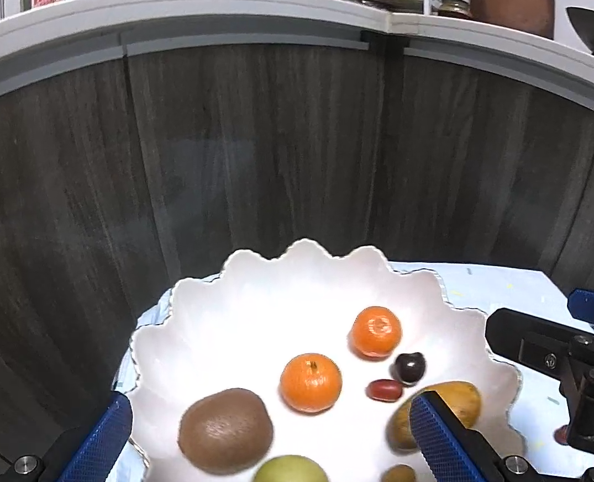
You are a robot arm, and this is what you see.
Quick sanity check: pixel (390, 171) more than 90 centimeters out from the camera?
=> No
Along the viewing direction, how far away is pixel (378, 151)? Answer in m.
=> 0.646 meters
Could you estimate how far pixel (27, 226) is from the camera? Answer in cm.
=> 28.2 centimeters
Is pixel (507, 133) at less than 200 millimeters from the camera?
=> No
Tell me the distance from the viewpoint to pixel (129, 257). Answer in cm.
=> 39.0 centimeters
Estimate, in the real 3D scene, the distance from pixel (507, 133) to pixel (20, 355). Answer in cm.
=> 75.8 centimeters
